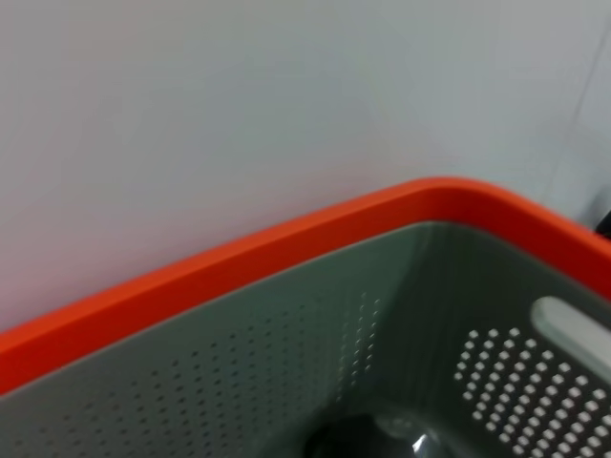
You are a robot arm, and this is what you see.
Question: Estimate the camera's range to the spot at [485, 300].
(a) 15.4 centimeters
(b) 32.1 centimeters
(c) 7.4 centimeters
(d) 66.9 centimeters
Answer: (b) 32.1 centimeters

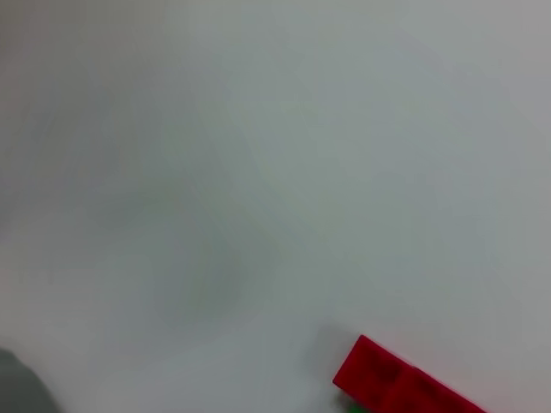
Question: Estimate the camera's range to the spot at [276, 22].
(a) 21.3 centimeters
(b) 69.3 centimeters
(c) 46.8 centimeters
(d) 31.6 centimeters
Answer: (a) 21.3 centimeters

